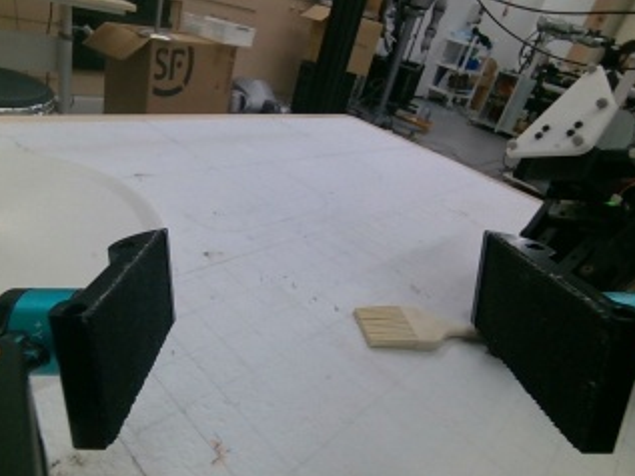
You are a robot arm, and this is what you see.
As far as I can tell, pixel x=19, y=251 is 8 inches from the camera.
From the viewpoint of this photo, pixel x=427, y=435 is 8 inches away.
Between pixel x=297, y=307 and pixel x=443, y=443, the lens is nearest to pixel x=443, y=443.
